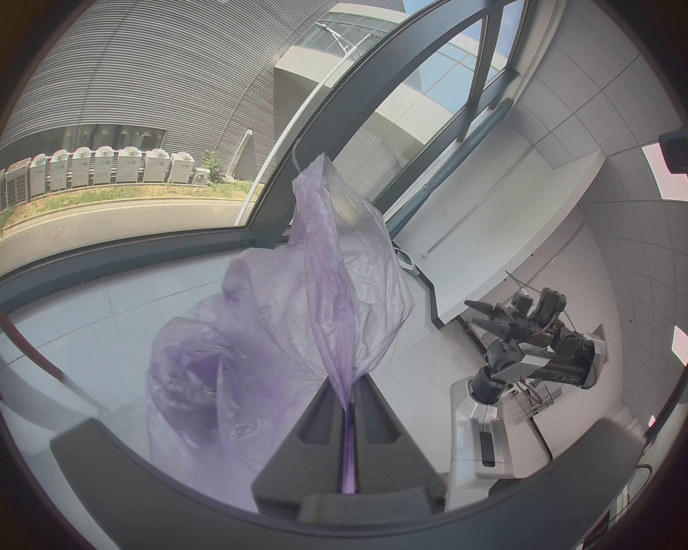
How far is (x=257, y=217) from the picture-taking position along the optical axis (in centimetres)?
78.0

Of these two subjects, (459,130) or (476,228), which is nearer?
(459,130)

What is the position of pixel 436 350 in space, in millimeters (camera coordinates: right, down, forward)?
(806, 653, 1460)

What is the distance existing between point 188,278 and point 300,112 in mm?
693

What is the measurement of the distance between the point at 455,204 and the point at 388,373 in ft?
8.681

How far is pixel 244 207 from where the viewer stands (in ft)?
2.377

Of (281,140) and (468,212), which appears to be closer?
(281,140)

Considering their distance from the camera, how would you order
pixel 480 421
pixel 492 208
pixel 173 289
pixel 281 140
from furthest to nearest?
pixel 492 208 > pixel 281 140 > pixel 173 289 > pixel 480 421

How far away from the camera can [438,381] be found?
1128 millimetres

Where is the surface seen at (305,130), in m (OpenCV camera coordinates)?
(-0.146, -0.552, 0.593)

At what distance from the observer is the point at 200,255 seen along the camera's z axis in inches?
23.28

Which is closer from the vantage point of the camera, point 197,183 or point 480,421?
point 480,421

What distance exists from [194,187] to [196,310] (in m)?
0.400

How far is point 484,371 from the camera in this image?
1.144ft

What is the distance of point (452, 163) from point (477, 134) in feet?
1.792

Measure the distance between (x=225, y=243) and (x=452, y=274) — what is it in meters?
2.788

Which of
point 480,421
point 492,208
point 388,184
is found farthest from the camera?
point 492,208

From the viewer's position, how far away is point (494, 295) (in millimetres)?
2535

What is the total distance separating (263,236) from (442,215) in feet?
8.806

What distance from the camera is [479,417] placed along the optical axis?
0.301m

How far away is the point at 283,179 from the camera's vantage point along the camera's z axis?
2.238 ft

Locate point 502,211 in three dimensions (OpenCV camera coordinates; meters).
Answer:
(2.206, -0.897, 2.034)

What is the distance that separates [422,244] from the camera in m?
2.823
